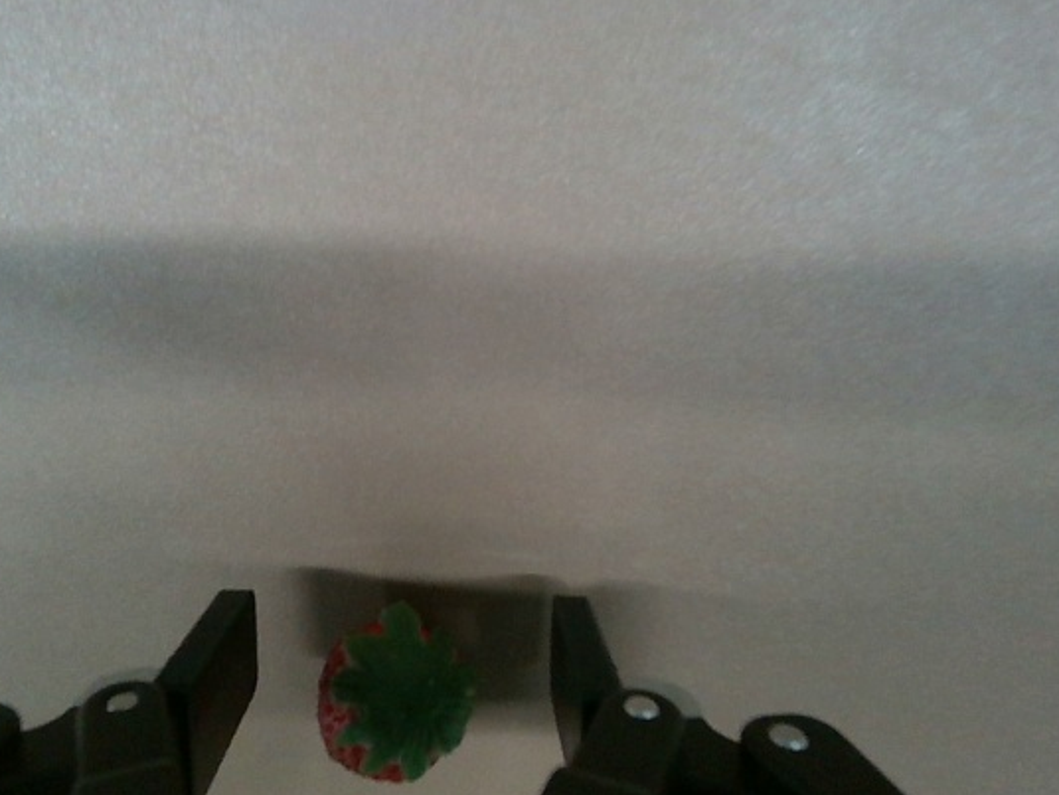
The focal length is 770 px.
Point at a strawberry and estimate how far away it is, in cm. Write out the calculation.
Location: (394, 687)
Endpoints: (328, 750), (453, 647)
Span in pixels = √((453 - 328)² + (750 - 647)²) = 162 px
True span ≈ 3.0 cm
Distance from the camera = focal length × true span / span in pixels = 770 × 3.0 / 162 = 14.3 cm
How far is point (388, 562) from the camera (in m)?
0.159
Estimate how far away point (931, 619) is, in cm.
15.1
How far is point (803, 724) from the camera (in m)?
0.106
